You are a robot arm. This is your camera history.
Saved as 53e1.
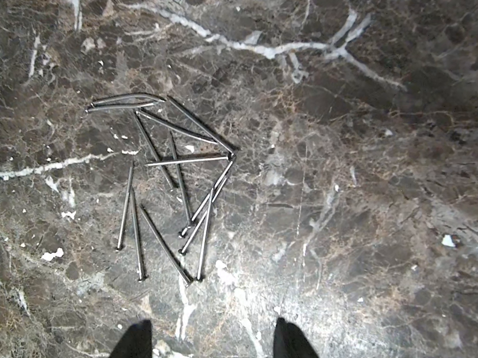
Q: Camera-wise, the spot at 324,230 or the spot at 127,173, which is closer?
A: The spot at 324,230 is the nearer one.
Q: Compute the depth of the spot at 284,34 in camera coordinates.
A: 22.0 centimetres from the camera.
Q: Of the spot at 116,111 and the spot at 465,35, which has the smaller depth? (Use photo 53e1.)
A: Pretty sure it's the spot at 465,35.
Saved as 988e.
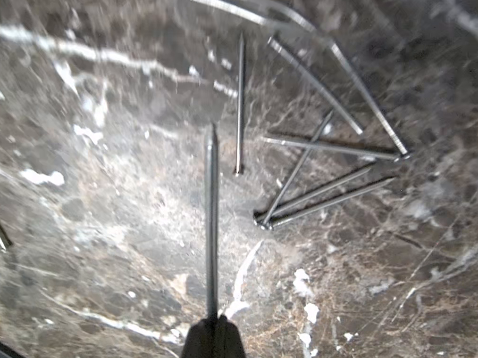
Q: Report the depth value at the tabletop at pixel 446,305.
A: Its depth is about 21.1 centimetres.
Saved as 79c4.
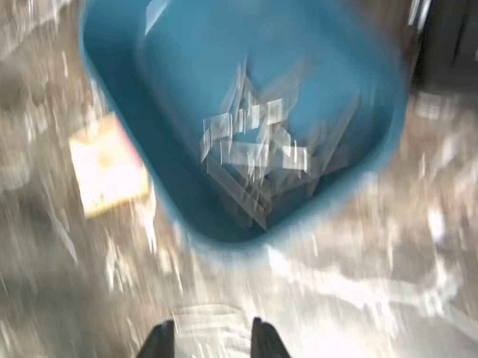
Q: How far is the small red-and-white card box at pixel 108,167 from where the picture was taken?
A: Roughly 30.8 centimetres from the viewpoint.
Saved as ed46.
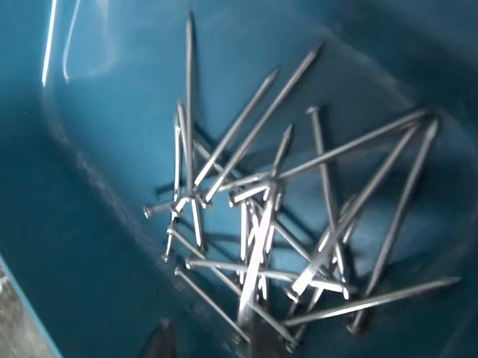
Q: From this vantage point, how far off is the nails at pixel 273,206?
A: 13.4 centimetres.
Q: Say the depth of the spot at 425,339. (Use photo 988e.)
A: About 21.9 centimetres.
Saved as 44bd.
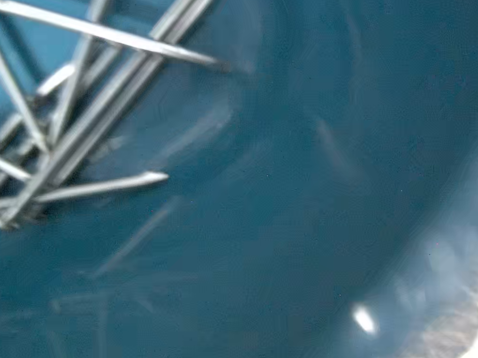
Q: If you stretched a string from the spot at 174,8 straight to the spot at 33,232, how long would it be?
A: The distance is about 7.1 centimetres.
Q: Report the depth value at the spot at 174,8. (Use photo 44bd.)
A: Close to 7.3 centimetres.
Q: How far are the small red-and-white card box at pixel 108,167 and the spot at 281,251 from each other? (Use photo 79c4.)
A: Estimated: 18.3 centimetres.
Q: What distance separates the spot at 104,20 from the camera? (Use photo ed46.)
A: Close to 16.4 centimetres.
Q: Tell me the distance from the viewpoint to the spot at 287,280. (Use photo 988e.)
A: I'd estimate 21.2 centimetres.
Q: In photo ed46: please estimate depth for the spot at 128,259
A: The camera is 17.1 centimetres from the spot at 128,259.
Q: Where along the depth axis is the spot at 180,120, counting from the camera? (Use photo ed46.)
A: It's roughly 14.9 centimetres from the lens.
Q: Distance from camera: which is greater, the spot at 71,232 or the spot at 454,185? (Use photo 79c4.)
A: Farther: the spot at 71,232
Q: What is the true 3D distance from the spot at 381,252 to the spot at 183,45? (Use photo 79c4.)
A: About 22.7 centimetres.
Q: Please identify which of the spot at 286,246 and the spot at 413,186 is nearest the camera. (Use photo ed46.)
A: The spot at 413,186 is closer to the camera.
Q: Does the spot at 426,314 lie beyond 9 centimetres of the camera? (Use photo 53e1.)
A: yes
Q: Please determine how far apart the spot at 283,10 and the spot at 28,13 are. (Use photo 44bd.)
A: roughly 6.3 centimetres
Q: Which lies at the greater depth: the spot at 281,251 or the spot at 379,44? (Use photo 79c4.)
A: The spot at 281,251, it's more distant.
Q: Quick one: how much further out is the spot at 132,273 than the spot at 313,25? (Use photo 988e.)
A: Roughly 4.9 centimetres.
